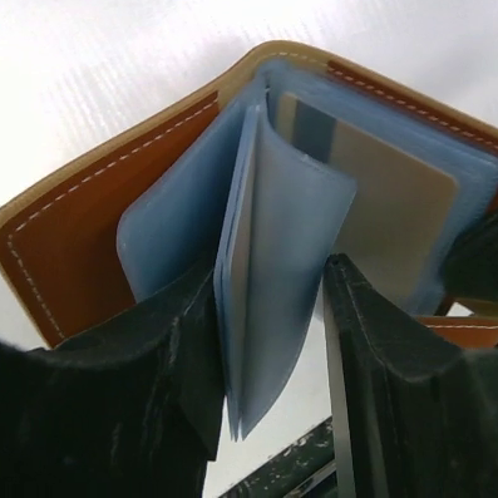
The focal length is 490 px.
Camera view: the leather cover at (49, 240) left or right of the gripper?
left
